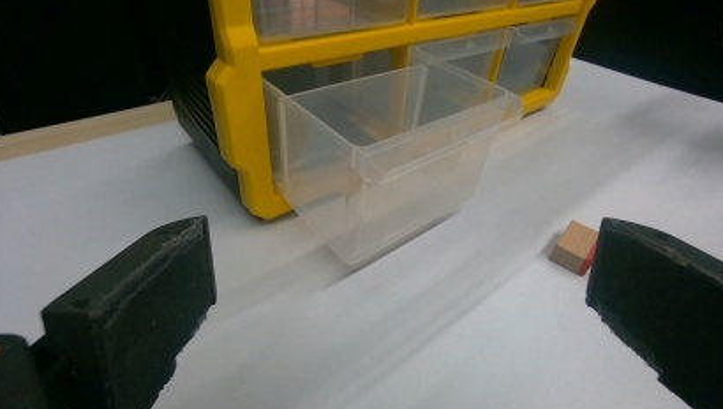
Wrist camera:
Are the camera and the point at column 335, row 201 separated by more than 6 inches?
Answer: Yep.
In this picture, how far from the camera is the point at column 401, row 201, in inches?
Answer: It's about 8 inches away.
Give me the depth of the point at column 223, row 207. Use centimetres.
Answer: About 29 centimetres from the camera.
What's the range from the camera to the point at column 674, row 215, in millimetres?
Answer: Estimated at 316 millimetres.
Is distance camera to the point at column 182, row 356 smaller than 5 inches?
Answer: Nope.
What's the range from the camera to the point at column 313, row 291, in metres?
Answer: The camera is 0.23 metres from the point at column 313, row 291.
